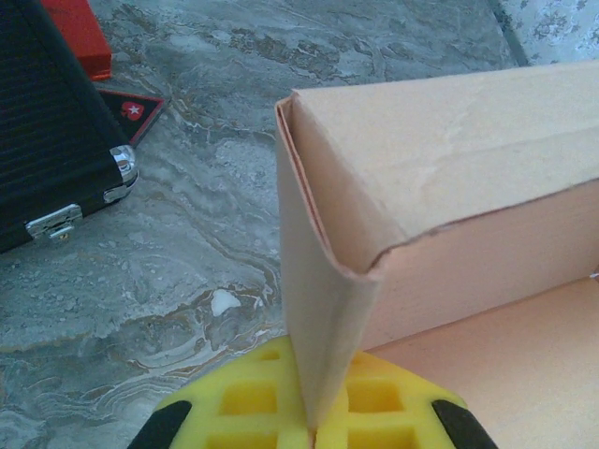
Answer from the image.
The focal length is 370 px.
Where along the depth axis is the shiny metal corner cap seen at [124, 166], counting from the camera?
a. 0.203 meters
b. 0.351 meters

a.

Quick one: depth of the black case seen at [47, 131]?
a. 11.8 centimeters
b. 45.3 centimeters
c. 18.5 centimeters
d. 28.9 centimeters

c.

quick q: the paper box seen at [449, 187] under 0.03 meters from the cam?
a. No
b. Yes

a.

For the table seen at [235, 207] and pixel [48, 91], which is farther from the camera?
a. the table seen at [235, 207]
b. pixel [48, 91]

a.

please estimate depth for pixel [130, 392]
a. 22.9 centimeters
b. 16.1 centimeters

a.

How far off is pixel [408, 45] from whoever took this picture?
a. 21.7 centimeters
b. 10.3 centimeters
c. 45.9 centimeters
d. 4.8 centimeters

c.

